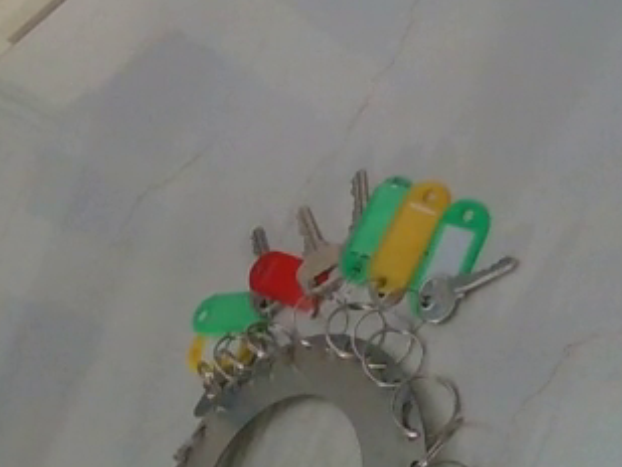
> From where this photo was taken, how far away is the surface at (188,248)?
[a] 8.0 inches
[b] 3.8 inches
[c] 17.2 inches
[d] 1.8 inches
c
> From the camera's point of view, is the surface at (620,194) or the keys at pixel (375,232) farther away?
[a] the surface at (620,194)
[b] the keys at pixel (375,232)
b
> In this image, which is closer: the surface at (387,109) or the surface at (558,57)?
[a] the surface at (558,57)
[b] the surface at (387,109)
a
> What's the z-distance of the surface at (379,206) from the camera?
[a] 13.0 inches
[b] 3.9 inches
[c] 7.1 inches
[d] 2.1 inches
a
